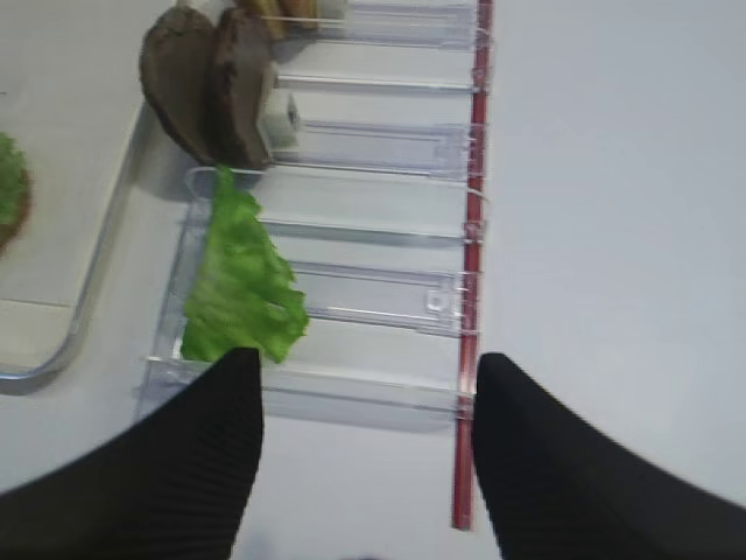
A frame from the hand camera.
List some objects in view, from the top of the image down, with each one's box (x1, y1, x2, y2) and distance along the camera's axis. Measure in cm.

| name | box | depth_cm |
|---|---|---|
| red rod | [452, 0, 494, 531] | 30.1 |
| white tray | [0, 0, 170, 379] | 41.6 |
| dark brown patty | [140, 7, 219, 164] | 32.4 |
| dark brown patty | [207, 8, 273, 169] | 32.5 |
| green lettuce leaf | [0, 133, 28, 225] | 36.9 |
| green lettuce leaf | [181, 167, 309, 363] | 28.5 |

